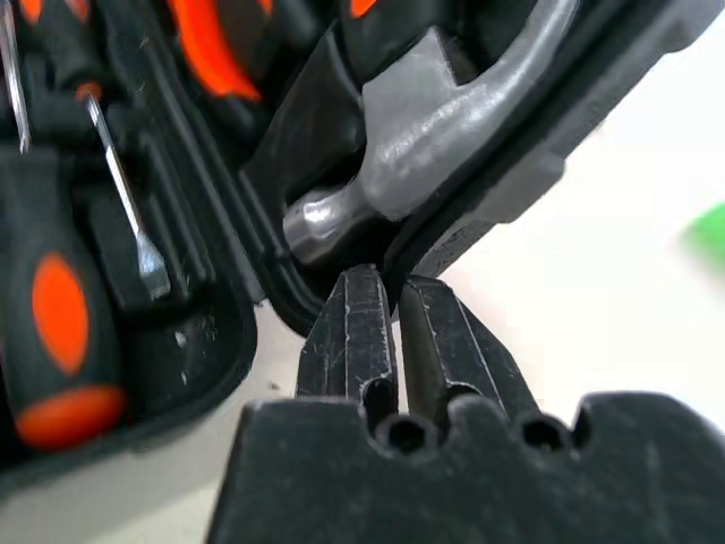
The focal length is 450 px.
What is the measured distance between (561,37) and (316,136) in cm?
6.4

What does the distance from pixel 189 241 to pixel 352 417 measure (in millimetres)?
106

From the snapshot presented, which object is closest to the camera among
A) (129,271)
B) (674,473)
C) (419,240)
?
(674,473)

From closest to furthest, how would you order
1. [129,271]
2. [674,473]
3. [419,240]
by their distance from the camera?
1. [674,473]
2. [419,240]
3. [129,271]

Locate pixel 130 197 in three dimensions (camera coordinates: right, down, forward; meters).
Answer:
(-0.077, -0.024, 0.151)

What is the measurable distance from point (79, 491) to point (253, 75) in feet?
0.447

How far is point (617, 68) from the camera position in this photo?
0.079 m

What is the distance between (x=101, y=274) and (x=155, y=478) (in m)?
0.063

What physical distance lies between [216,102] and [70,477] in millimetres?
124

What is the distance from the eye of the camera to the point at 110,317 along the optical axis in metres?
0.129

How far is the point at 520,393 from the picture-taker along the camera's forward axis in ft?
0.211

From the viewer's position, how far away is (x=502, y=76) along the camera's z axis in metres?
0.084

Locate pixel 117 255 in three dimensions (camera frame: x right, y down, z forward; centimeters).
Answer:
(-7.7, -0.4, 14.1)

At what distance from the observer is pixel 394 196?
100mm

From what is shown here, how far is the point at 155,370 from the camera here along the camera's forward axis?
132 millimetres

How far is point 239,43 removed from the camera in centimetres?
15.0

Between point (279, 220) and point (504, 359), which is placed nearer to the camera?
point (504, 359)

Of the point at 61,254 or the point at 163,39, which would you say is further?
the point at 163,39

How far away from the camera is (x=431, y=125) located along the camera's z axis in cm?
9.1

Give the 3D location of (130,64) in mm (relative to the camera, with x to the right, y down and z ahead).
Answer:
(-87, -79, 169)

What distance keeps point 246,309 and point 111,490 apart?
0.199ft

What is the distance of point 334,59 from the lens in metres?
0.113

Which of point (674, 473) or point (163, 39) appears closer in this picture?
point (674, 473)
